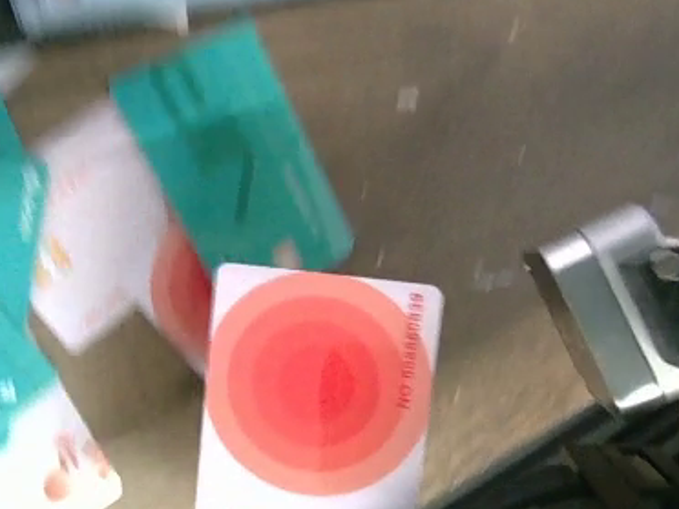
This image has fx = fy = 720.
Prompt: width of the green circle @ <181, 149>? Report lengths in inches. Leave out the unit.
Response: no green circle in this image

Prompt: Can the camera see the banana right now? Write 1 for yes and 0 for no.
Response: 0

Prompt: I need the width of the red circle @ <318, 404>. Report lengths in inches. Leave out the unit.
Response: 2.0

